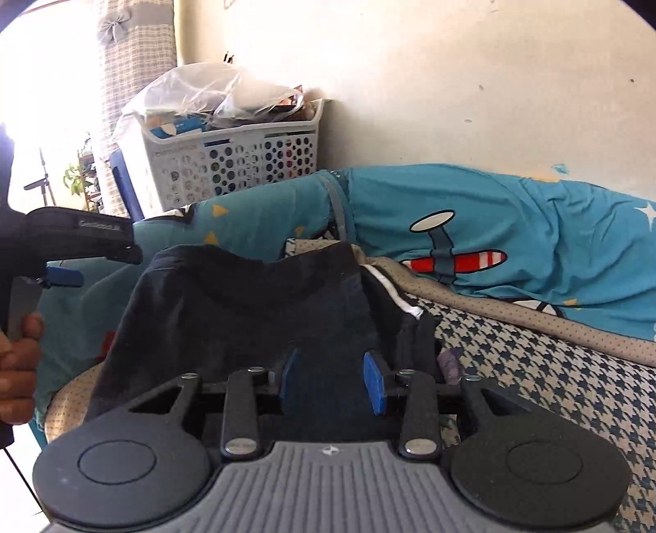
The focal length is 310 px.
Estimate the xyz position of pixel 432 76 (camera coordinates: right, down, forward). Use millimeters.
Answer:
(180, -363, 422)

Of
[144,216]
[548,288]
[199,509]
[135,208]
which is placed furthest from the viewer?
[135,208]

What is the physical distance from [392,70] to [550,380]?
1.840ft

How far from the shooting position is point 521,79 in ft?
1.05

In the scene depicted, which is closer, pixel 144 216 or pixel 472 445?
pixel 472 445

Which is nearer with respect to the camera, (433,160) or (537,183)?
(537,183)

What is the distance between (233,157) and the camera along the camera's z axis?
48.3 cm

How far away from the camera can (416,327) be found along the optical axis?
0.22 m

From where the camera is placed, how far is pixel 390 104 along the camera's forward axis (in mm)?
503

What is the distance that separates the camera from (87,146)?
1.05 meters

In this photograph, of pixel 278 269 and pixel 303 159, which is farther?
pixel 303 159

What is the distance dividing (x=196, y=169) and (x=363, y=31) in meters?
0.43

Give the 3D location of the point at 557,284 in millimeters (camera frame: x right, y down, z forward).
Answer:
(292, 0, 313)

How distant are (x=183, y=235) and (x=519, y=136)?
50.9 cm

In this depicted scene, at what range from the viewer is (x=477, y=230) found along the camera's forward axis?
39.1 centimetres

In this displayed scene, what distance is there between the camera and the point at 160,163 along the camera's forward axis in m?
0.40

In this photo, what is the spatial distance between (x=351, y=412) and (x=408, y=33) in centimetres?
60.3

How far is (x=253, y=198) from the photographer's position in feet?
1.41

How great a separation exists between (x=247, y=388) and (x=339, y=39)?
0.70m

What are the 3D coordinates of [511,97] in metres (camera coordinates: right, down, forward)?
(0.283, -0.292, 0.348)

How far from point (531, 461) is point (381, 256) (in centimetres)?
47.6

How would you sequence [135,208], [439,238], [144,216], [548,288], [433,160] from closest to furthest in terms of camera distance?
[548,288] → [439,238] → [433,160] → [144,216] → [135,208]

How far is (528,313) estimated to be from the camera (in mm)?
322
